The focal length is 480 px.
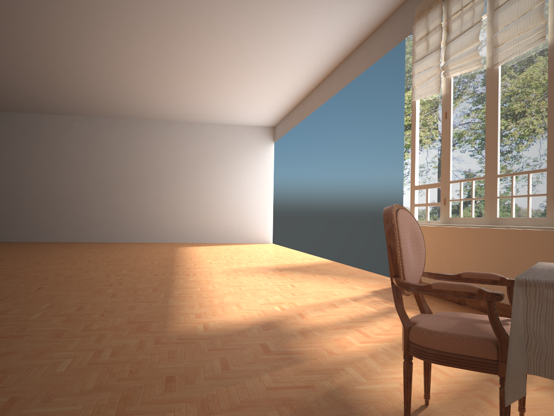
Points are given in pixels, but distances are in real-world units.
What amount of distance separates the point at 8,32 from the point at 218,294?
643 centimetres

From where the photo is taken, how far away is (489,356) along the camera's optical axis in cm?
173

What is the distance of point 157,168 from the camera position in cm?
1570

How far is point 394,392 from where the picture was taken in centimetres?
238

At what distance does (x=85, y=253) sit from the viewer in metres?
10.7

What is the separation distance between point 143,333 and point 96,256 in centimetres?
712

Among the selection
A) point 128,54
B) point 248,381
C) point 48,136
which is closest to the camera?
point 248,381

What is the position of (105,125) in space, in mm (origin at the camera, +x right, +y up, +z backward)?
(-5512, 2835, -15393)

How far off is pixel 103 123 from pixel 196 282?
35.6ft

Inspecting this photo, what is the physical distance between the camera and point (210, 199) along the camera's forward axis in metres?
16.0

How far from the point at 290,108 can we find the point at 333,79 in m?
3.63

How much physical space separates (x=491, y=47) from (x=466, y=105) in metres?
0.65

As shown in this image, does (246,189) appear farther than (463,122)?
Yes

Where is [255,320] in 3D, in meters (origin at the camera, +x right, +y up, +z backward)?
(-0.18, -0.89, -4.02)

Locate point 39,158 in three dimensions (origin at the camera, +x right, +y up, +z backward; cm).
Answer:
(-742, 173, -1500)

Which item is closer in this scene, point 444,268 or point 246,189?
point 444,268

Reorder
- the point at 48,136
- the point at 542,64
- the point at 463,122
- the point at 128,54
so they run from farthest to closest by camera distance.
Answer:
1. the point at 48,136
2. the point at 128,54
3. the point at 463,122
4. the point at 542,64

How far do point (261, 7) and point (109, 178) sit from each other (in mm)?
9911

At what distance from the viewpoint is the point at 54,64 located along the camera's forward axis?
10028mm

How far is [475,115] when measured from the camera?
5.01 m

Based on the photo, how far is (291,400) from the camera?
2260 millimetres

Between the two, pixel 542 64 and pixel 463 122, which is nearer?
pixel 542 64

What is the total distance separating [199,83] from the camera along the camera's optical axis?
1130 cm
